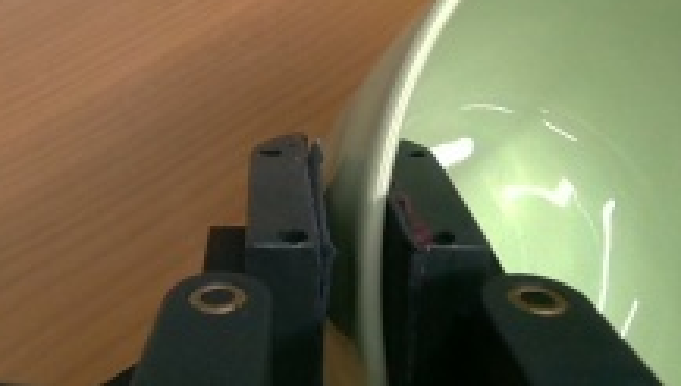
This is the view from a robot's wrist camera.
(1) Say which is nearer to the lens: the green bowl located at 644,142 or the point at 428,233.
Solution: the point at 428,233
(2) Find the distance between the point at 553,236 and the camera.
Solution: 17.6 centimetres
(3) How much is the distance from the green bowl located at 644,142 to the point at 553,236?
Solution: 3.1 centimetres
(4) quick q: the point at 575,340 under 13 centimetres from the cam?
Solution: yes
